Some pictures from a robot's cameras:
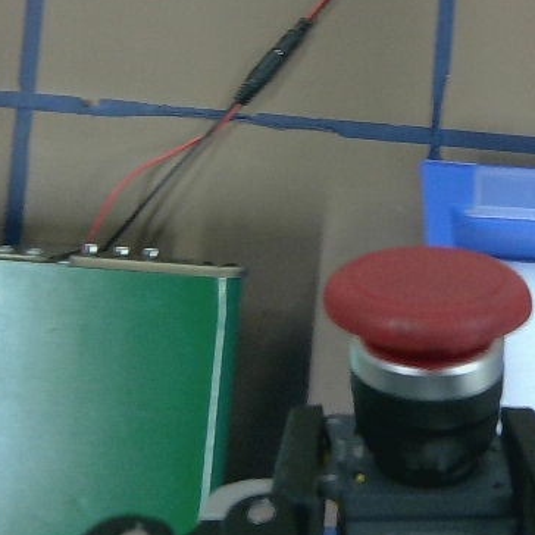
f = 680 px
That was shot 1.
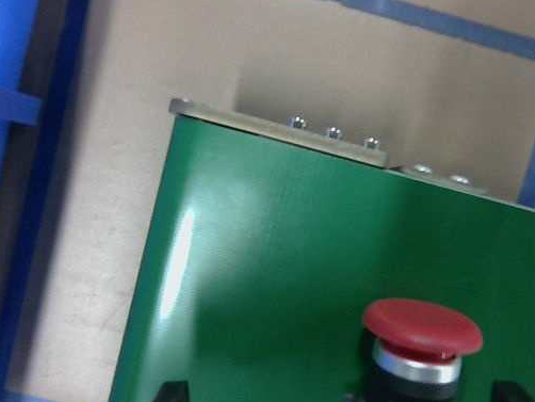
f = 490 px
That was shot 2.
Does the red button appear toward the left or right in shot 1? right
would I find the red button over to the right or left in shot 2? right
